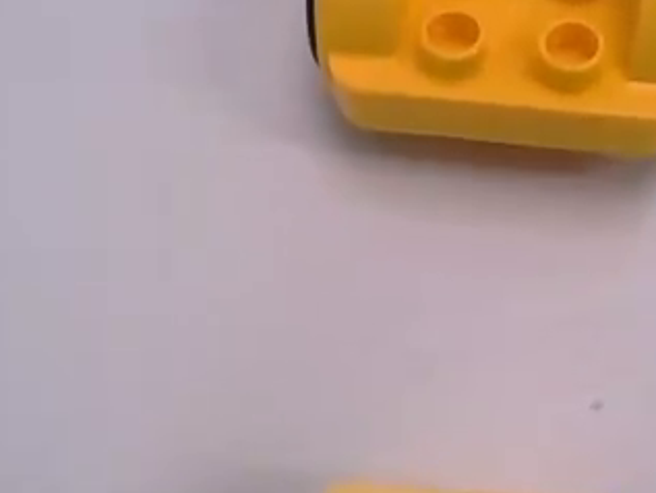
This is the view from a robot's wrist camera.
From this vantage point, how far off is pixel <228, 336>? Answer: ~12.1 cm
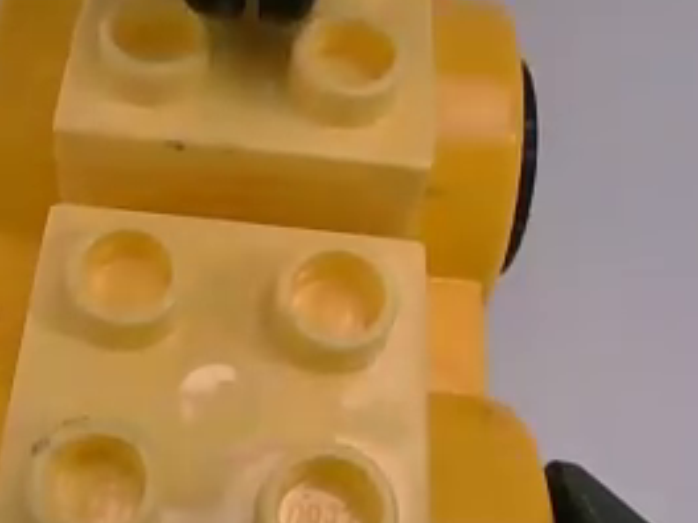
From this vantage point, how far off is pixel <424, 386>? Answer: ~8.1 cm
